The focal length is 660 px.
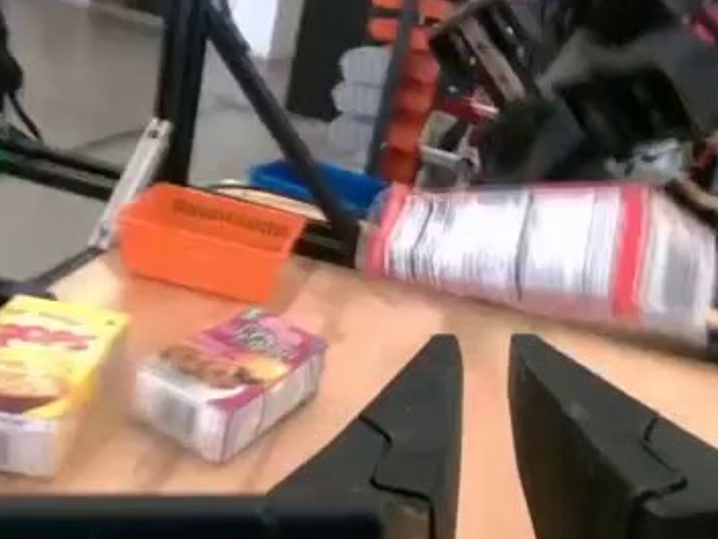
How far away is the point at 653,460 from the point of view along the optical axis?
0.203ft

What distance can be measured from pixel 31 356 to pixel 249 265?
216 mm

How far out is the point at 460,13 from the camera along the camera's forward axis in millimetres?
328

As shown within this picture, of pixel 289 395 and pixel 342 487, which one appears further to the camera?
pixel 289 395

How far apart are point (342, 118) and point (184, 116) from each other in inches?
90.75

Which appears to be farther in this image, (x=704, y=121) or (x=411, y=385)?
(x=704, y=121)

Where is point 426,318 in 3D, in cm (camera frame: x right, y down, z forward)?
(7.0, 4.9, 66.8)

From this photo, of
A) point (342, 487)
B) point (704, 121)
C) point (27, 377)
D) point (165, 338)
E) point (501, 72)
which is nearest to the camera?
point (342, 487)

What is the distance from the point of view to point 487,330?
0.676m

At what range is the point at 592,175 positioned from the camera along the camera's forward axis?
0.339 metres

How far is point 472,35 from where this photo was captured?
0.332 meters

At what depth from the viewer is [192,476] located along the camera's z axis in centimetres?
39.7

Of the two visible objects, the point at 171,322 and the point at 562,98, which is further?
the point at 171,322

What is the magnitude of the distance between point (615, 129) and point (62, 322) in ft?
1.176

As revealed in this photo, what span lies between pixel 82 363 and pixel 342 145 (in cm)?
263.3

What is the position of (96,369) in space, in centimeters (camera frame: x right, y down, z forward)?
(-15.6, 5.9, 41.1)

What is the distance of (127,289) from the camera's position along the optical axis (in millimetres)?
583

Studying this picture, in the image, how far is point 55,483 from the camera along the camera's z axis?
371 millimetres

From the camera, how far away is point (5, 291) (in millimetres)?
527

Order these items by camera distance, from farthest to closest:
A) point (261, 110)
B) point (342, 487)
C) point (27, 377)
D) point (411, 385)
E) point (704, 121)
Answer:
point (261, 110)
point (27, 377)
point (704, 121)
point (411, 385)
point (342, 487)

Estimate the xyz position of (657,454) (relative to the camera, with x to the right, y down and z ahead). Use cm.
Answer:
(3.0, 1.8, 6.3)

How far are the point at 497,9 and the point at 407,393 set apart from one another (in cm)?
28.6

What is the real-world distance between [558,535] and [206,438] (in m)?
0.344
